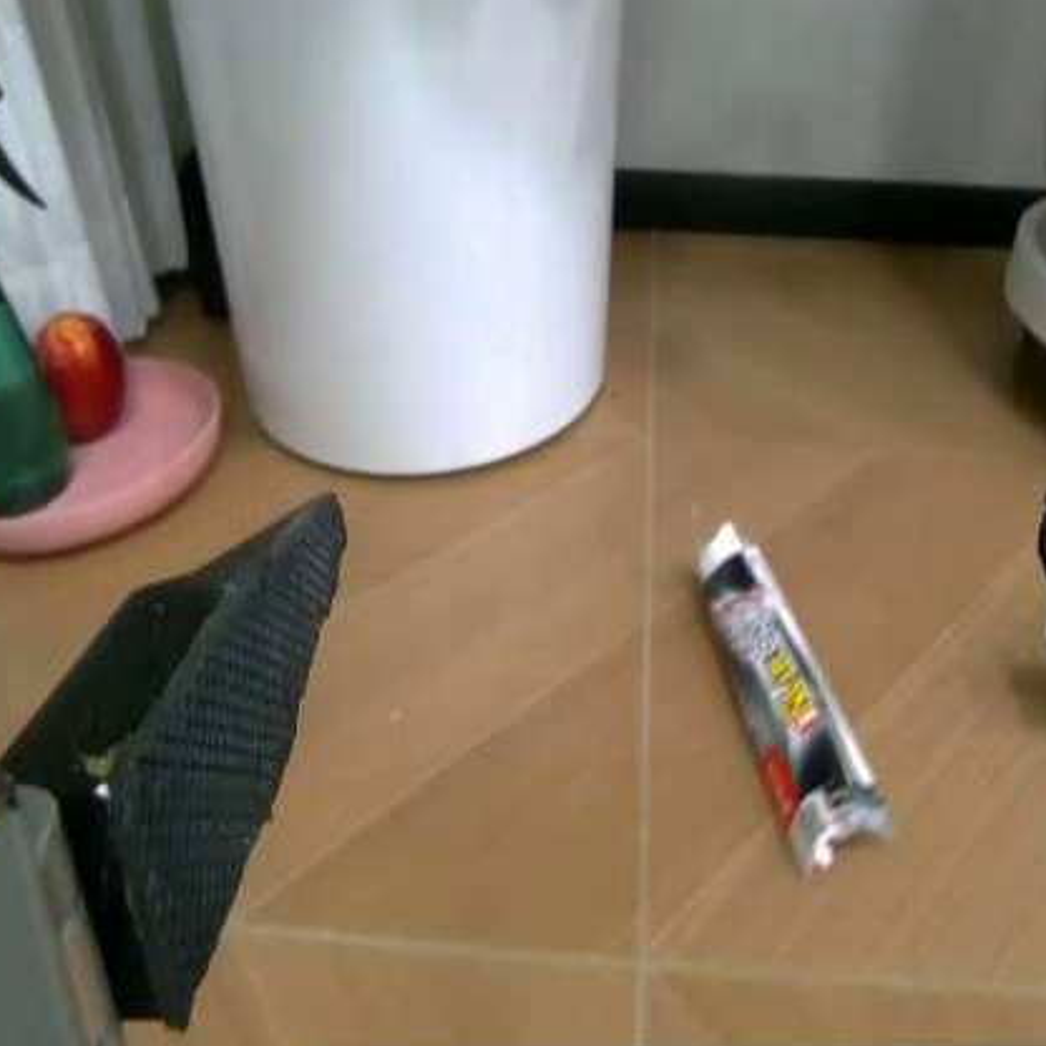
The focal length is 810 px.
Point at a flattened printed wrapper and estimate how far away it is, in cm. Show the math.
Position in the image: (790, 700)
Endpoints: (737, 710), (827, 676)
Span in the image = √((827 - 737)² + (710 - 676)²) = 96 px
Physical span ≈ 5.5 cm
Distance from the camera = focal length · physical span / span in the image = 810 · 5.5 / 96 = 46.4 cm
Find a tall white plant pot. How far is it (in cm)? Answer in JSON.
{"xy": [398, 149], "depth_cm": 55.8}
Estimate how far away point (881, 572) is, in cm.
60.0
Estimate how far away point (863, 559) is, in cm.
61.2
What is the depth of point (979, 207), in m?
1.049
